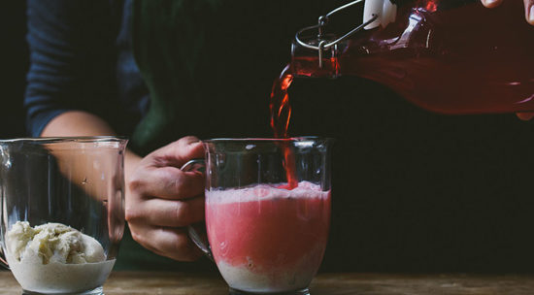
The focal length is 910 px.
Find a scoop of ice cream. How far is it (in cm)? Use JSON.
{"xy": [52, 244], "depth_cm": 58.4}
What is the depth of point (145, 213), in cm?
69.4
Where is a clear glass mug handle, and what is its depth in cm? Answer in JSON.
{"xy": [200, 226], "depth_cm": 67.0}
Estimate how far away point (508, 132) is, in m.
0.801
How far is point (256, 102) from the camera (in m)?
0.813
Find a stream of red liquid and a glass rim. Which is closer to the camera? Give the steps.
Stream of red liquid: pixel (283, 122), depth ≈ 68.3 cm
Glass rim: pixel (270, 140), depth ≈ 58.6 cm
Comparison: 58.6 < 68.3
Answer: glass rim
